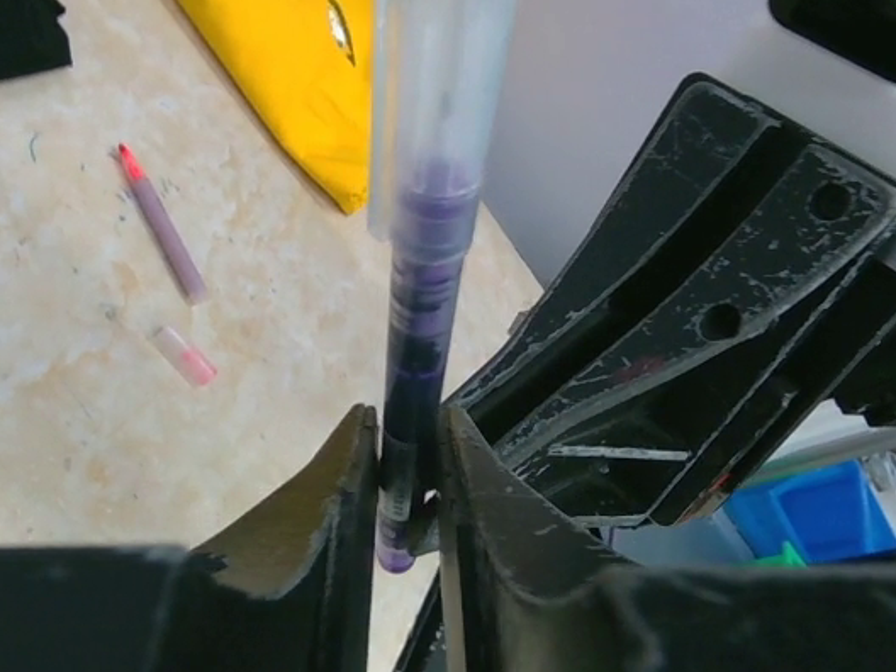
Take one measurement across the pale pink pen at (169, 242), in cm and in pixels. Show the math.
True size ≈ 10.6 cm
Endpoints: (119, 144), (200, 301)
Apparent size = √((200 − 119)² + (301 − 144)²) = 177 px
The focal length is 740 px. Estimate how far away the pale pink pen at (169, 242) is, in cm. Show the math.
Depth = focal length × true size ÷ apparent size = 740 × 10.6 ÷ 177 = 44.3 cm
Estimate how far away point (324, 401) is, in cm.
48.6
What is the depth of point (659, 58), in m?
0.70
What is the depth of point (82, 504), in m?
0.34
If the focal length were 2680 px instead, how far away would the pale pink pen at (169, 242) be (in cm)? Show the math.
Depth = focal length × true size ÷ apparent size = 2680 × 10.6 ÷ 177 = 160.5 cm
